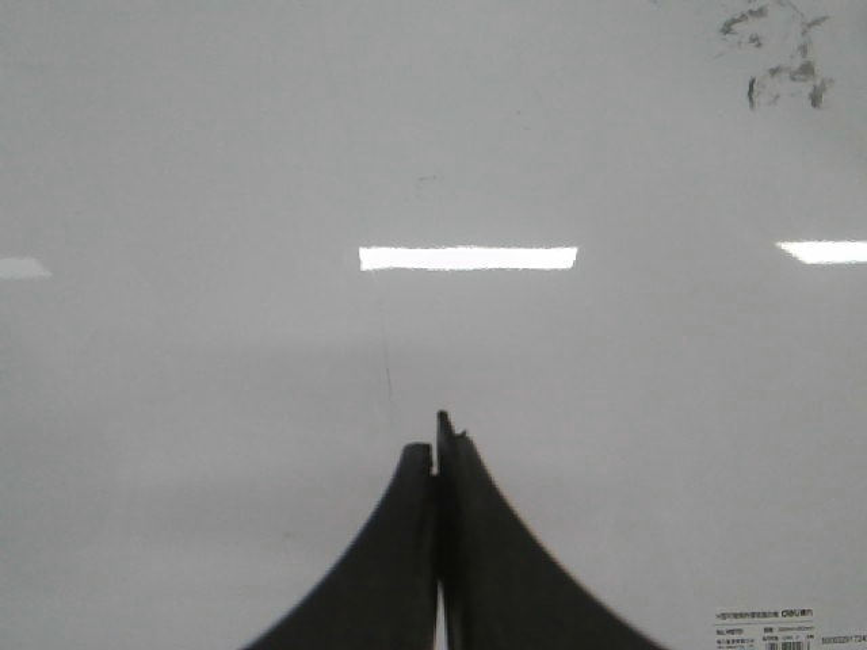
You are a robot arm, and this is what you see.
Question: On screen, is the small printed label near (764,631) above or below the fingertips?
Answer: below

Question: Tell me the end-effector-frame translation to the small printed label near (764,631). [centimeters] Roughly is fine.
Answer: right: 17 cm, then down: 21 cm, then forward: 17 cm

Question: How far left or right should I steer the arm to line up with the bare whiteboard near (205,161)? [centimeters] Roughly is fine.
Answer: left: 11 cm

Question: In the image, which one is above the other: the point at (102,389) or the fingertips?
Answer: the point at (102,389)

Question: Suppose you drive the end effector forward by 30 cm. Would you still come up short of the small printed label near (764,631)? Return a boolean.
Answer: false

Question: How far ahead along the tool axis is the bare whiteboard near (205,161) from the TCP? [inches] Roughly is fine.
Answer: 9 in

